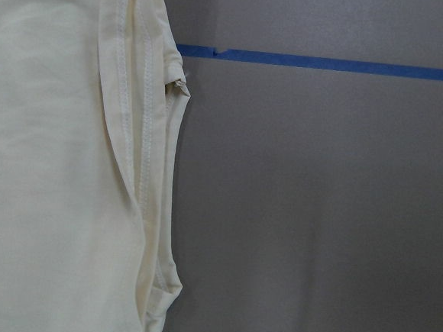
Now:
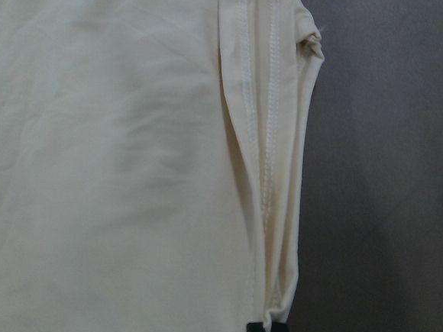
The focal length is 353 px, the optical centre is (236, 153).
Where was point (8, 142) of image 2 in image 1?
out of view
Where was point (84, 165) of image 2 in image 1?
out of view
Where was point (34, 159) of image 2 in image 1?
out of view
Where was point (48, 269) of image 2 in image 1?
out of view
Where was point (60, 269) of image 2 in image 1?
out of view
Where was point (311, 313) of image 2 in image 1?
out of view
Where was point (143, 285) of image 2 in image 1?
out of view
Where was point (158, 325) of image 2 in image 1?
out of view
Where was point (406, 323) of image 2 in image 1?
out of view
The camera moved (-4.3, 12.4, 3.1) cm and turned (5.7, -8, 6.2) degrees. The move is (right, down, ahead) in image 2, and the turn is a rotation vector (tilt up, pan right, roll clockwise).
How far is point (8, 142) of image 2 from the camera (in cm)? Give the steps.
In image 1: out of view, so can't triangulate
Estimated depth ≈ 27.4 cm
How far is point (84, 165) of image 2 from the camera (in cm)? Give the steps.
In image 1: out of view, so can't triangulate
Estimated depth ≈ 25.9 cm
